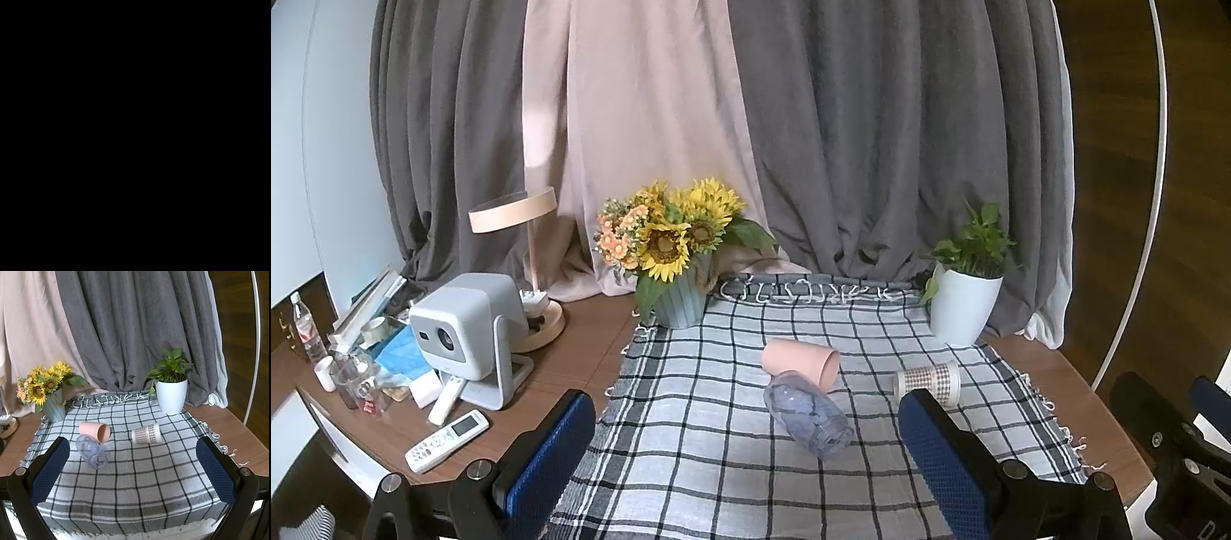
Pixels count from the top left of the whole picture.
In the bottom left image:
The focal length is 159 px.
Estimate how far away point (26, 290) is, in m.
0.54
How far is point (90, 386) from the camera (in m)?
0.84
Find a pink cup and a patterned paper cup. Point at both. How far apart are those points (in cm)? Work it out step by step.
Pink cup: at (95, 431), depth ≈ 52.9 cm
Patterned paper cup: at (146, 433), depth ≈ 50.2 cm
Offset across the image ≈ 17.5 cm
Depth offset = 52.9 − 50.2 = 2.7 cm
Distance = √(offset across the image² + depth offset²) = √(17.5² + 2.7²) = 17.7 cm
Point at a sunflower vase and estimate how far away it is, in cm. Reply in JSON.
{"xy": [53, 405], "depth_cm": 66.0}
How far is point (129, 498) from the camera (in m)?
0.34
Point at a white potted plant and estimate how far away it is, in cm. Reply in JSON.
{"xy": [171, 394], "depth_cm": 62.8}
